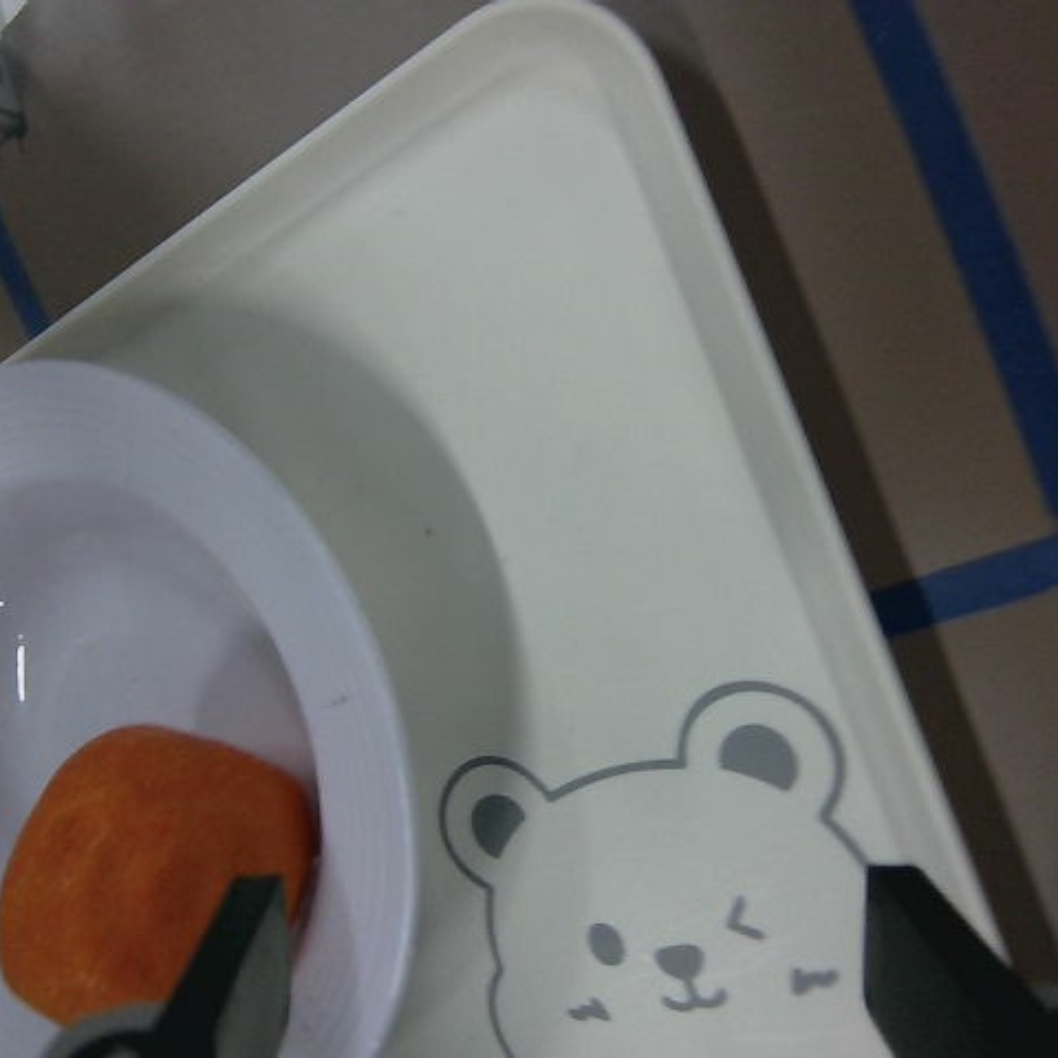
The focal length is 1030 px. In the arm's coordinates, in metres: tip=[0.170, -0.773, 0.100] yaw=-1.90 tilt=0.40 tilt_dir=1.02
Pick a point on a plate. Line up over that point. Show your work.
Plate: at (76, 563)
Where the gripper would land: (676, 776)
Offset right in the image: about -0.168 m
Offset up in the image: about 0.048 m
Image right, in the arm's axes = (cos(yaw), sin(yaw)) = (cos(-1.90), sin(-1.90)) = (-0.323, -0.946)
Image up, in the arm's axes = (-sin(yaw), cos(yaw)) = (0.946, -0.323)
Move = offset right * image right + offset up * image up = -0.168 * (-0.323, -0.946) + 0.048 * (0.946, -0.323) = (0.100, 0.143) m
New position = tip + move = (0.170, -0.773) + (0.100, 0.143) = (0.270, -0.630) m
Distance to move = sqrt(0.100^2 + 0.143^2) = 0.174 m
Lined up already (within 0.02 m)? 0.174 >= 0.02, so no
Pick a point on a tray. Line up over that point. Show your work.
Tray: at (472, 320)
Where the gripper would land: (676, 776)
Offset right in the image: about -0.044 m
Offset up in the image: about 0.105 m
Image right, in the arm's axes = (cos(yaw), sin(yaw)) = (cos(-1.90), sin(-1.90)) = (-0.323, -0.946)
Image up, in the arm's axes = (-sin(yaw), cos(yaw)) = (0.946, -0.323)
Move = offset right * image right + offset up * image up = -0.044 * (-0.323, -0.946) + 0.105 * (0.946, -0.323) = (0.114, 0.008) m
New position = tip + move = (0.170, -0.773) + (0.114, 0.008) = (0.284, -0.765) m
Distance to move = sqrt(0.114^2 + 0.008^2) = 0.114 m
Lined up already (within 0.02 m)? 0.114 >= 0.02, so no
